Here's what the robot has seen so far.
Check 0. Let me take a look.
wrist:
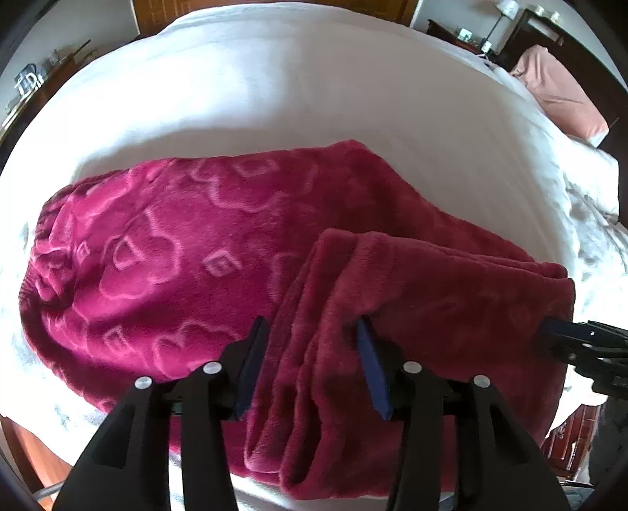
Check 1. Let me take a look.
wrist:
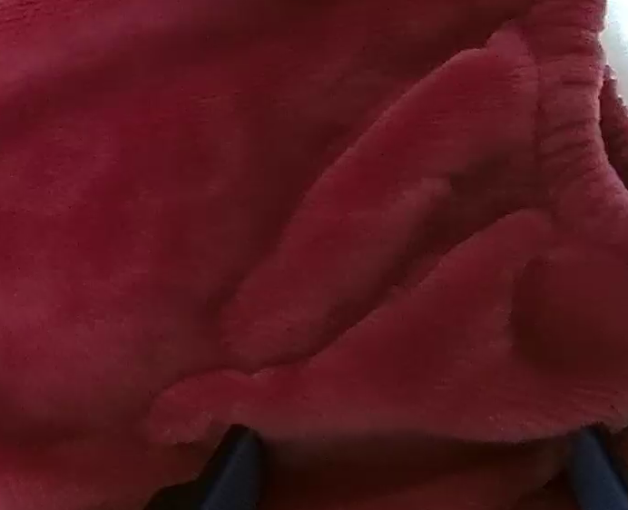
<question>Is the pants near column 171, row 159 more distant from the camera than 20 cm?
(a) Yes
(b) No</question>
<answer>(b)</answer>
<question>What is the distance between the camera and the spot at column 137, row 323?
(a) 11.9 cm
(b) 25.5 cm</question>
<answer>(a)</answer>
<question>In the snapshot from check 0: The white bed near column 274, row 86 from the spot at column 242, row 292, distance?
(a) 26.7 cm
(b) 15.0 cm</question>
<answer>(a)</answer>
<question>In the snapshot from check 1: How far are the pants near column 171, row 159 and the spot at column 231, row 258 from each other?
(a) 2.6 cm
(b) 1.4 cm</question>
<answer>(a)</answer>
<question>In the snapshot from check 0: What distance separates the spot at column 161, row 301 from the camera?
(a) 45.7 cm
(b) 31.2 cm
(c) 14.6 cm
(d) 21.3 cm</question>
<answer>(c)</answer>
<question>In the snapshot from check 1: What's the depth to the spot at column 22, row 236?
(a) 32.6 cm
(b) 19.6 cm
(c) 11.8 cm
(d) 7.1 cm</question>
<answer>(c)</answer>
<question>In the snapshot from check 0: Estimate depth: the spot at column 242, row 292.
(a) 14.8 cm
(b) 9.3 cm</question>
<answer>(a)</answer>
